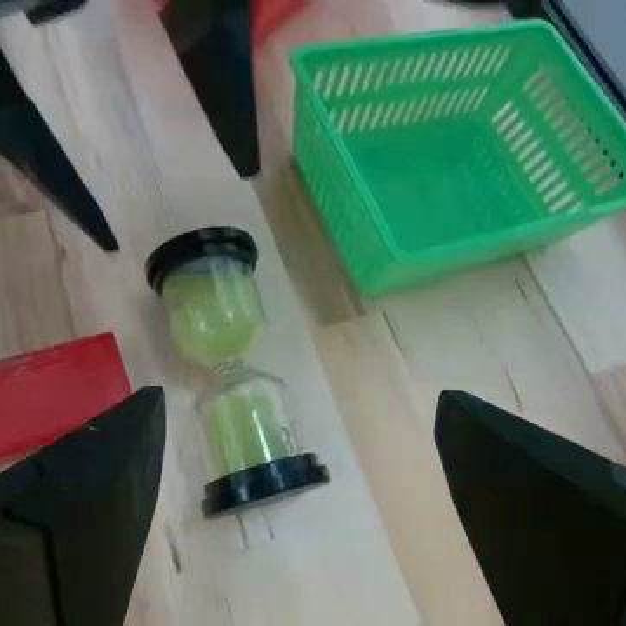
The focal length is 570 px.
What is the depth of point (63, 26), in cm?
30.4
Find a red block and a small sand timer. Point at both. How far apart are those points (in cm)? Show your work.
Red block: pixel (30, 397), depth: about 20.5 cm
Small sand timer: pixel (204, 263), depth: about 21.5 cm
Gap across the image: about 8.0 cm
Depth gap = 21.5 - 20.5 = 1.0 cm
Total distance = sqrt(gap across the image^2 + depth gap^2) = sqrt(8.0^2 + 1.0^2) = 8.1 cm
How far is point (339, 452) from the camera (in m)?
0.235
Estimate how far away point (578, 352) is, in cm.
28.0
